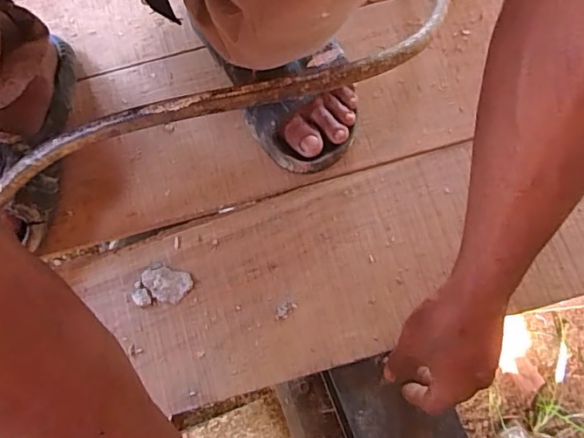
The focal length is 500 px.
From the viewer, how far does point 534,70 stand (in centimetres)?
25.4

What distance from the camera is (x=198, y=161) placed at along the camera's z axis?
1.761ft

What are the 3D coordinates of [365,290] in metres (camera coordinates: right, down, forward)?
(0.074, 0.071, 0.500)

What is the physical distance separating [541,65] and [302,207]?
305mm

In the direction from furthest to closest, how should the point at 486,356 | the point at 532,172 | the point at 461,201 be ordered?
the point at 461,201 → the point at 486,356 → the point at 532,172

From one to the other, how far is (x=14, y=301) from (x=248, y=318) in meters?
0.268

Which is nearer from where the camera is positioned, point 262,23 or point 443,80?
point 262,23

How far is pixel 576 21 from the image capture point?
0.230m

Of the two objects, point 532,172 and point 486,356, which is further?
point 486,356

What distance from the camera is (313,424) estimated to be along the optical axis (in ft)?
3.505

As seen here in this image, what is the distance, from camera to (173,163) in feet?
1.761

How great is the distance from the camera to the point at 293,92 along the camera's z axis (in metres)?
0.336

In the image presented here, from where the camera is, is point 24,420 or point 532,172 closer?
point 24,420

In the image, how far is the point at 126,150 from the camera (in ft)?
1.786

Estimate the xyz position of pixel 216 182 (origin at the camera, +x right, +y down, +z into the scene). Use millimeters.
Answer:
(-80, -38, 532)

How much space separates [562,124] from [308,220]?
0.294 metres

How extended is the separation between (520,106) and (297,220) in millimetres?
286

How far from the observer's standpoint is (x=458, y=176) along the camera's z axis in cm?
53.6

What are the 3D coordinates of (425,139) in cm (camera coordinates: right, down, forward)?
(14.3, -8.5, 54.5)

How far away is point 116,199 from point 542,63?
419mm

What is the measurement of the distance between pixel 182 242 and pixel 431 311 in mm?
258

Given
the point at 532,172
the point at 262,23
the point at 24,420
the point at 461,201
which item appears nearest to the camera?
the point at 24,420

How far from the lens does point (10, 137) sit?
0.470 metres
